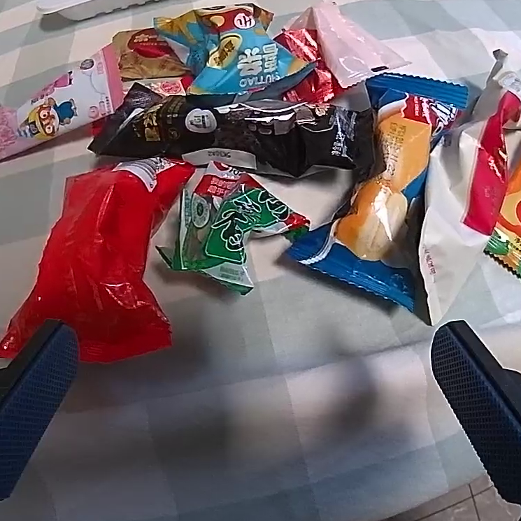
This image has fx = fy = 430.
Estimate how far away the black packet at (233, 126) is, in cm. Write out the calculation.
True span ≈ 3.3 cm
Edges: (230, 166), (236, 102)
Span in pixels = √((236 − 230)² + (166 − 102)²) = 64 px
Distance = focal length × true span / span in pixels = 430 × 3.3 / 64 = 22.2 cm
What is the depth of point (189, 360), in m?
0.174
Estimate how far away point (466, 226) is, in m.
0.174
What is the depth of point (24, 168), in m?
0.247
